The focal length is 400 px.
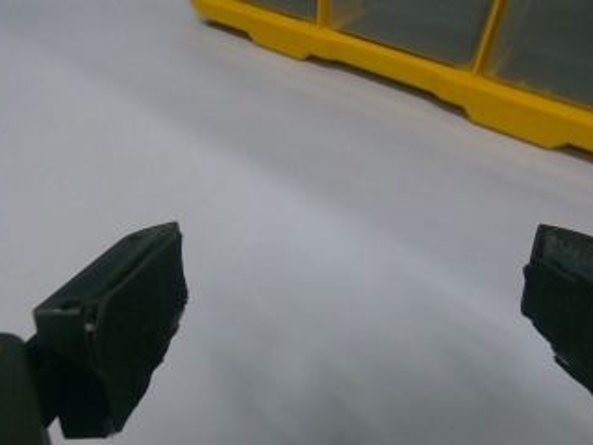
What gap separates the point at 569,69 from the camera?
216 mm

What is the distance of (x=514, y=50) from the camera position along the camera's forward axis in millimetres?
228

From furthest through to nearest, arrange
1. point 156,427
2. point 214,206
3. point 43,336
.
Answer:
point 214,206 → point 156,427 → point 43,336

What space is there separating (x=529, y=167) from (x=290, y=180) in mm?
138

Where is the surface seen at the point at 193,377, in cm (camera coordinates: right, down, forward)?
(-3.7, 5.6, 14.6)

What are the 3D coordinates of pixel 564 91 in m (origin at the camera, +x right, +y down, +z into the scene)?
(0.154, -0.075, 0.224)

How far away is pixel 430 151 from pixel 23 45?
337 mm

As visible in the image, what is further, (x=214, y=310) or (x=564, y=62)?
(x=564, y=62)

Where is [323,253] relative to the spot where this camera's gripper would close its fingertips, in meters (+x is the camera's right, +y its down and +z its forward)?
(-0.001, 0.008, 0.073)

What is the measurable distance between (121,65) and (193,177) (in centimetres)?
15.3

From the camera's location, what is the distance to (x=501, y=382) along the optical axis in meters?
0.143

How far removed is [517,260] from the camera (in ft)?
0.592

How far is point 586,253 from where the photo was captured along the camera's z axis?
7.4cm

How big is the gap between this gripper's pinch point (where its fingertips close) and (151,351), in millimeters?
56

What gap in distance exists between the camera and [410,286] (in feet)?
0.564

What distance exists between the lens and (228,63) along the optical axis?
31.5cm

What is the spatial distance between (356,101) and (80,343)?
0.248 m

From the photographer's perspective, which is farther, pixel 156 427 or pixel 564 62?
pixel 564 62

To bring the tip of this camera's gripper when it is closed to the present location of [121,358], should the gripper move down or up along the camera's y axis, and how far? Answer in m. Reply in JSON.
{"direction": "down", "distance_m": 0.017}

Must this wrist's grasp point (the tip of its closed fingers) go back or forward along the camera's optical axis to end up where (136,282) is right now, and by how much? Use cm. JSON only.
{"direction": "back", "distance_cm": 3.9}

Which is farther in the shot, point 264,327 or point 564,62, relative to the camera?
point 564,62

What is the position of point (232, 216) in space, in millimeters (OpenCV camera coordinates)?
(-32, -3, 202)

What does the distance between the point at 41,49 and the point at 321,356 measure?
13.43 inches

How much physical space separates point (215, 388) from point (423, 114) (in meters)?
0.211

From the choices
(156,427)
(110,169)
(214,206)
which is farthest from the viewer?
(110,169)

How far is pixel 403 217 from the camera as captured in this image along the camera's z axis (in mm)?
200

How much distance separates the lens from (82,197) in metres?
0.212
